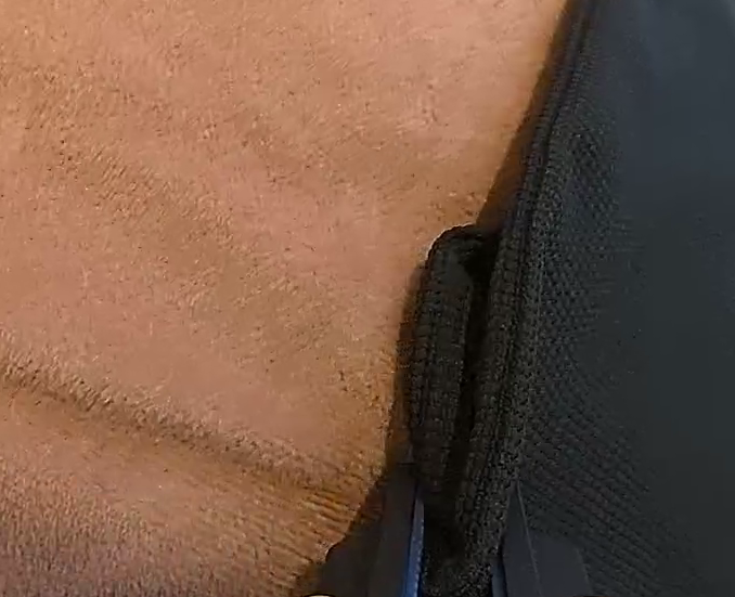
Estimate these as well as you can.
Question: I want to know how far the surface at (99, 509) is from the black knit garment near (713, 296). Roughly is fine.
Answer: 18 cm.

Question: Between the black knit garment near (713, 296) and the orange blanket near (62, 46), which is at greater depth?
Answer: The black knit garment.

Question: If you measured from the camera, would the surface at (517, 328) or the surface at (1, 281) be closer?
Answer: The surface at (1, 281).

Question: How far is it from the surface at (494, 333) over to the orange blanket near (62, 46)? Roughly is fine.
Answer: 10 cm.

